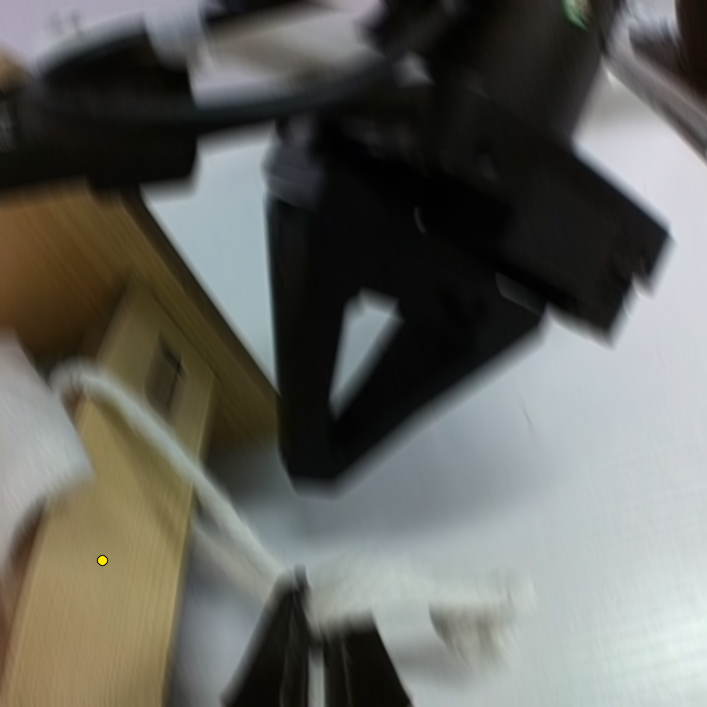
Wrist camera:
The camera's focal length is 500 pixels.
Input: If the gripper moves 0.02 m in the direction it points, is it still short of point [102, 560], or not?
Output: No.
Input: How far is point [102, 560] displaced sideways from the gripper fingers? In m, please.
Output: 0.051 m left.
